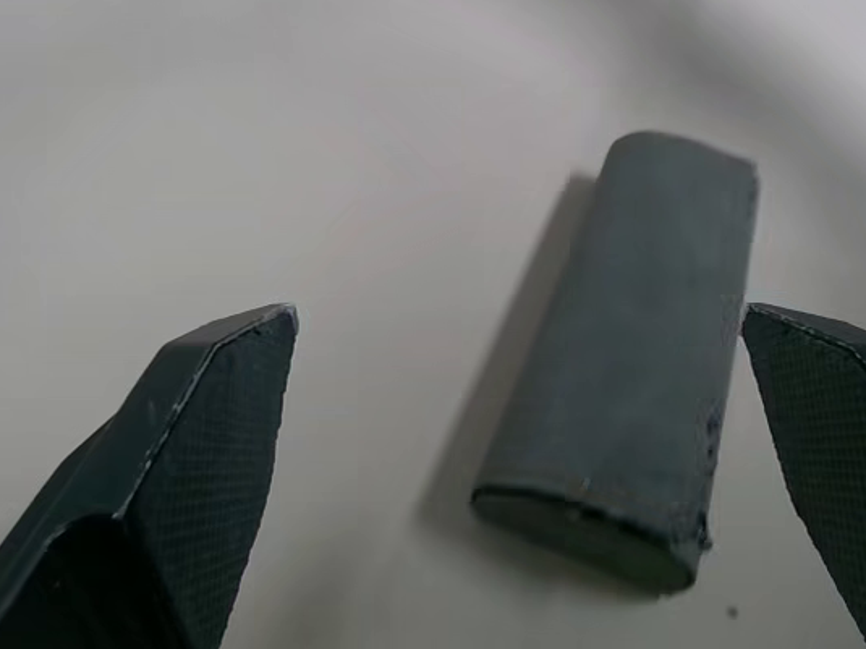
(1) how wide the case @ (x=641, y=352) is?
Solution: approx. 53mm
